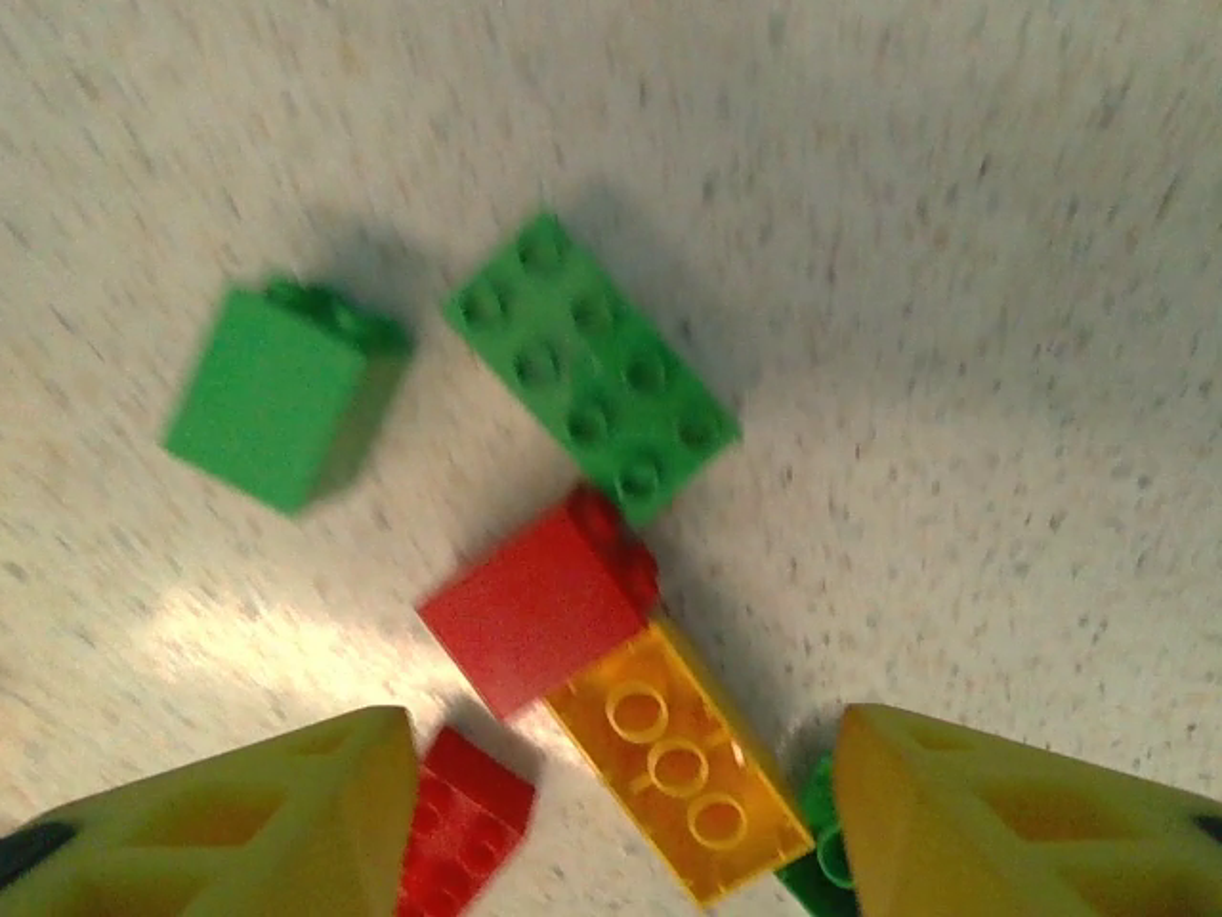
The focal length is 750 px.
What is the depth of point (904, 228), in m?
0.167
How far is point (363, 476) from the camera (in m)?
0.182
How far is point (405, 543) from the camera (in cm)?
18.4
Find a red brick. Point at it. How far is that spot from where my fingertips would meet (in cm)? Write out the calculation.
Where the fingertips would meet: pixel (625, 744), depth ≈ 9.3 cm
Red brick: pixel (537, 602), depth ≈ 15.2 cm
Ahead = object depth − fingertip depth = 15.2 − 9.3 = 5.9 cm
Right of the fingertips ≈ -1.7 cm
Down from the fingertips ≈ -0.7 cm
Straight-line distance = √(ahead² + right² + down²) = √(5.9² + (-1.7)² + (-0.7)²) = 6.2 cm
